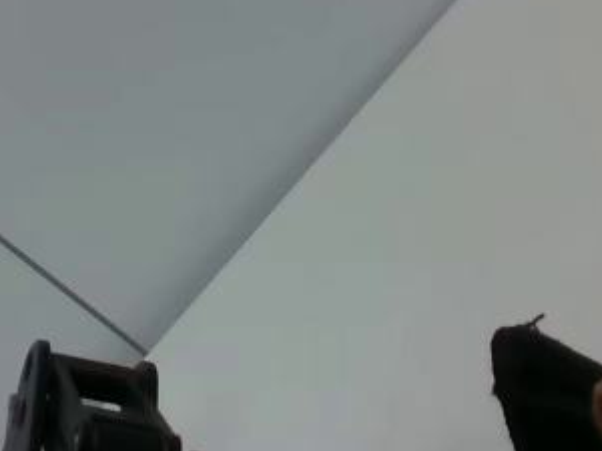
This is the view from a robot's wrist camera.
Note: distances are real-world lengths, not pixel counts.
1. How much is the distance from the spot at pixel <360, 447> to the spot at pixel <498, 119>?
The distance is about 0.202 metres.
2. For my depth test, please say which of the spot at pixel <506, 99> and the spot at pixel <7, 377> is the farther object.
Looks like the spot at pixel <7, 377>.
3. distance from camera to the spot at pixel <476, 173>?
0.649 metres.
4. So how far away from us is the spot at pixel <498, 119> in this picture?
I'd say 0.668 metres.
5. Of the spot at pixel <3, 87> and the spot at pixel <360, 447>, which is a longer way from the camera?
The spot at pixel <3, 87> is further away.
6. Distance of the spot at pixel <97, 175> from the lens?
It's about 0.759 metres away.
